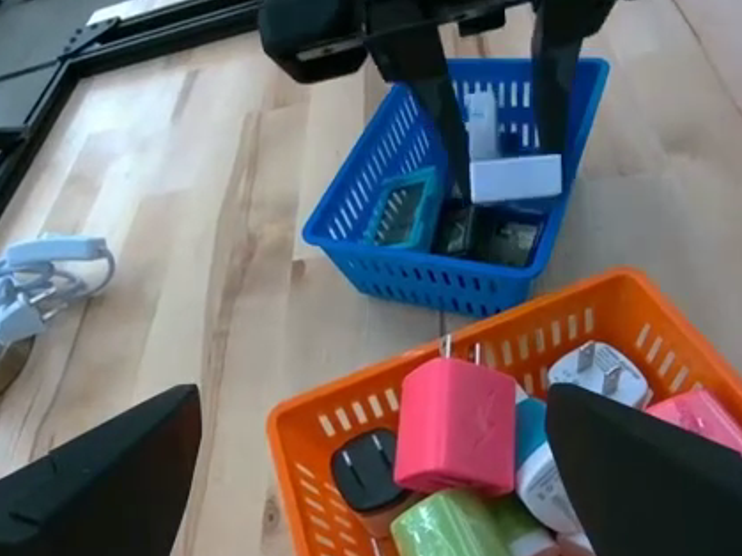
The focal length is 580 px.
Viewing this image upside down (turned, not mirrored), which side of the green block at pixel x=452, y=548 is the white plug on, right or left? Return JSON.
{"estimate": "left"}
Facing the lens head-on, would the white plug be off to your right or left? Return JSON.
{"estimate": "left"}
